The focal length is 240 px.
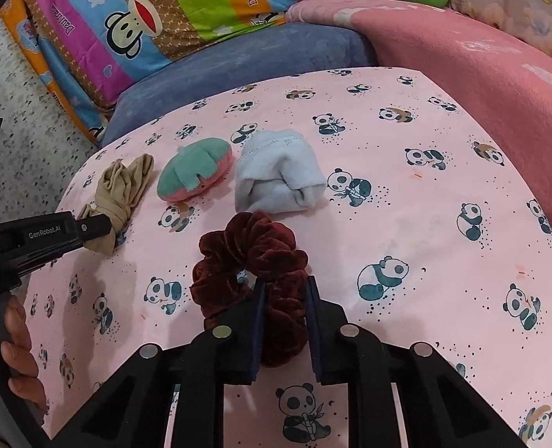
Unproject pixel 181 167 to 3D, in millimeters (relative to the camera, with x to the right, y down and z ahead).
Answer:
(-73, -43, 173)

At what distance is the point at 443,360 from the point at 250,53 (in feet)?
2.120

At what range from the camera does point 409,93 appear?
22.6cm

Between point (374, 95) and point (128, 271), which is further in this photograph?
point (374, 95)

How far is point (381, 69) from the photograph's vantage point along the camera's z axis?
28.1 cm

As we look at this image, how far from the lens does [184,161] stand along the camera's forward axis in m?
0.174

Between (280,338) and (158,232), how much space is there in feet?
0.474

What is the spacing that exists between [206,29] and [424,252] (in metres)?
0.902

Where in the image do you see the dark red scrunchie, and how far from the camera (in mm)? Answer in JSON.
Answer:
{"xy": [253, 264], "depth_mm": 124}

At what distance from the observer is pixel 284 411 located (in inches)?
3.90

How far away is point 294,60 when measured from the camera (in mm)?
471

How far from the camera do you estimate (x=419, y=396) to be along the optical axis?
1.90 inches

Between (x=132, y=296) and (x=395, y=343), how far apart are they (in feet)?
0.613

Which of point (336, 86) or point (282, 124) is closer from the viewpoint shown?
point (282, 124)

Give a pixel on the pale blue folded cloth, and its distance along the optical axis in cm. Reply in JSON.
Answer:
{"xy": [280, 175], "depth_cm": 14.4}

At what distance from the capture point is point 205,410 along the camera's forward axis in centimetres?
4.6

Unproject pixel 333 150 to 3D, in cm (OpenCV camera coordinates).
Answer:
(4.8, -6.2, 19.3)

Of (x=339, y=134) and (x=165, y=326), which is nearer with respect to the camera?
(x=165, y=326)

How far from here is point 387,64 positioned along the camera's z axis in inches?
17.89
